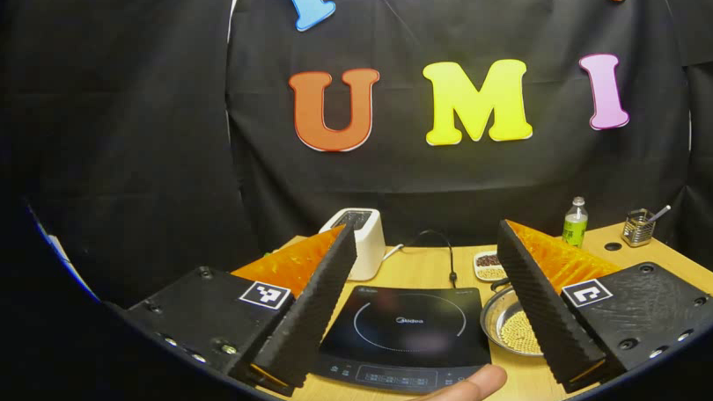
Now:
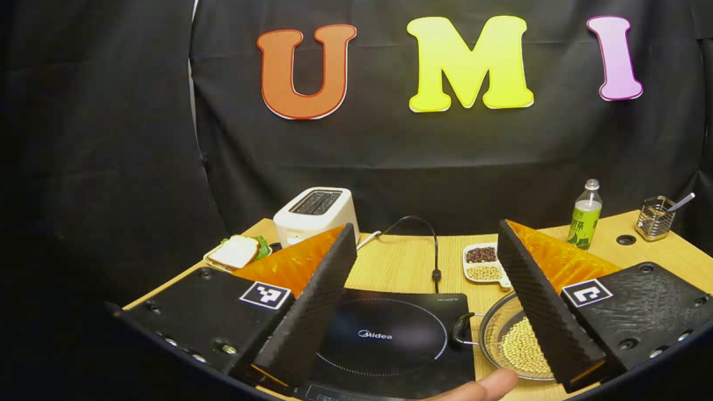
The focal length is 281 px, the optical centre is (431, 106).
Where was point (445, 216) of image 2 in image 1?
[459, 232]
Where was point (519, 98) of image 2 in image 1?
[520, 131]
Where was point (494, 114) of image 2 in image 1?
[498, 145]
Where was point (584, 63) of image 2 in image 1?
[577, 98]
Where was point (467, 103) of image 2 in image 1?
[476, 136]
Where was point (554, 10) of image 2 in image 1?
[551, 52]
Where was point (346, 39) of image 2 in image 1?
[370, 82]
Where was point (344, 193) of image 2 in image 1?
[374, 213]
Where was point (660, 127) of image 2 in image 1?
[646, 149]
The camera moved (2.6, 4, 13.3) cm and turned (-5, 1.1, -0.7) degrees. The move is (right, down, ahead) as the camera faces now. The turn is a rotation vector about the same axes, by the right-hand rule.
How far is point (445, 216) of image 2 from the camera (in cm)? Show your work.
Same point in image 1: (459, 232)
Lens distortion: too large to triangulate
Depth by eye ≈ 73.3 cm
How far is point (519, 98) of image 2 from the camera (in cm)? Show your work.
Same point in image 1: (520, 131)
Lens distortion: small
With the camera's turn undone = (520, 131) rotated by (5, -1.1, 0.7) degrees = (514, 107)
Disparity in y = 107 - 98 = 9 px, too small to triangulate
Depth by eye ≈ 72.3 cm
